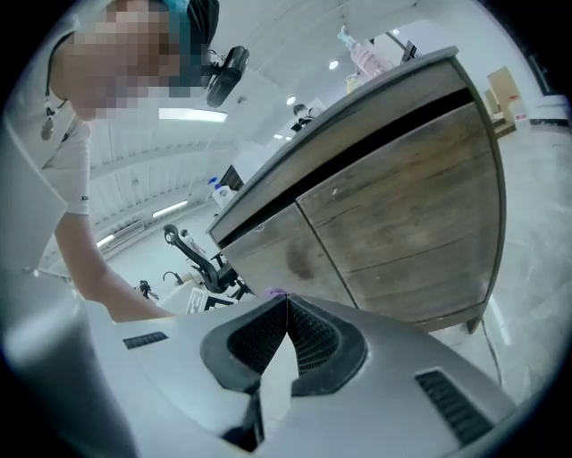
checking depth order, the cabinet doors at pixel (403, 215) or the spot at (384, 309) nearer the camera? Should be the cabinet doors at pixel (403, 215).
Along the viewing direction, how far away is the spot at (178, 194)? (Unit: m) 3.306 m.
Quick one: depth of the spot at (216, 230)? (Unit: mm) 444 mm from the camera.
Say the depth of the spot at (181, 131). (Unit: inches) About 69.8 in.
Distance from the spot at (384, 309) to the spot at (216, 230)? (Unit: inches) It comes to 22.3 in.
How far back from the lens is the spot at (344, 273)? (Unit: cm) Maybe 28.7 cm.
